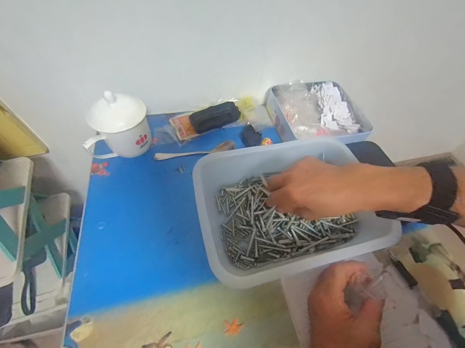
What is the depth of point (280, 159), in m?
0.32
